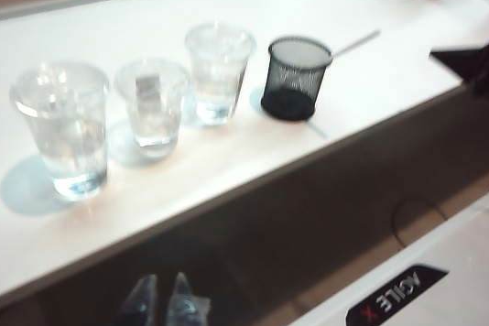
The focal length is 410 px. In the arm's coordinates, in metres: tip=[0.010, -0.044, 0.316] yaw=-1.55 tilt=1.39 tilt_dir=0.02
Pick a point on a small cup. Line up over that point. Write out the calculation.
Small cup: pixel (153, 84)
Spot straight below the gripper: below the picture
Offset right in the picture ≈ -0.053 m
Offset up in the picture ≈ 0.372 m
Picture right, in the arm's axes = (cos(yaw), sin(yaw)) = (cos(-1.55), sin(-1.55)) = (0.021, -1.000)
Picture up, in the arm's axes = (-sin(yaw), cos(yaw)) = (1.000, 0.021)
Move = offset right · picture right + offset up · picture up = -0.053 · (0.021, -1.000) + 0.372 · (1.000, 0.021) = (0.371, 0.061) m
New position = tip + move = (0.010, -0.044) + (0.371, 0.061) = (0.381, 0.017) m
Distance to move = √(0.371² + 0.061²) = 0.376 m
Lined up before the move (within 0.02 m)? 0.376 ≥ 0.02, so no
